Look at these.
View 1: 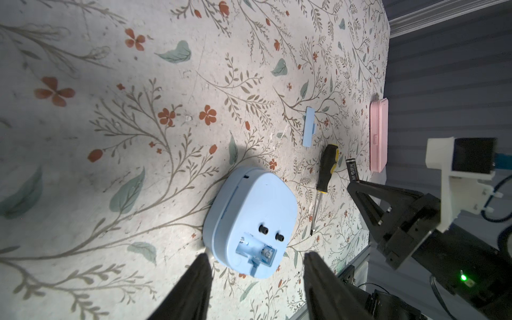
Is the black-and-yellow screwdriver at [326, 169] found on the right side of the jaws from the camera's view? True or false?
True.

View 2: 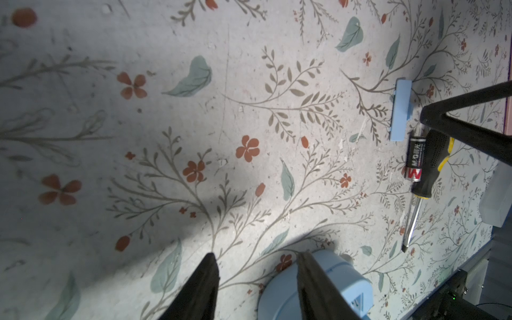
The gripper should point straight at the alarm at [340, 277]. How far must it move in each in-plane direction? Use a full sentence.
The lateral and vertical move bringing the gripper in line with the alarm at [340, 277] is 0.062 metres right and 0.043 metres down.

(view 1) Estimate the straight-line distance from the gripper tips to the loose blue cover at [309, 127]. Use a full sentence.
The loose blue cover at [309, 127] sits 0.225 metres from the gripper's fingertips.

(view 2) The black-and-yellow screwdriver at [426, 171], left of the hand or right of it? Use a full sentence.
The lateral correction needed for the black-and-yellow screwdriver at [426, 171] is to the right.

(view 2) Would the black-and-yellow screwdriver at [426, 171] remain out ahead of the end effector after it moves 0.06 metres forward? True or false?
True.

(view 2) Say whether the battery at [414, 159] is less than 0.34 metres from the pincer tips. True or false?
True.

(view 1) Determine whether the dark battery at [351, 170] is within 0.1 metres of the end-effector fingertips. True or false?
False.

